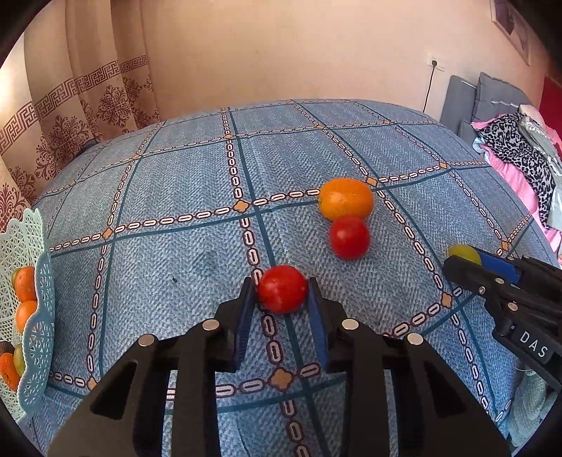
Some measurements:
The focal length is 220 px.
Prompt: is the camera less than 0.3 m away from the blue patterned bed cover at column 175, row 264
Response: yes

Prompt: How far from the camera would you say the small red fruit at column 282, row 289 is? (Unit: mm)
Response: I'd say 110 mm.

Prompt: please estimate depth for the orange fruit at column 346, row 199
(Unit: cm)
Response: Looks like 14.3 cm.

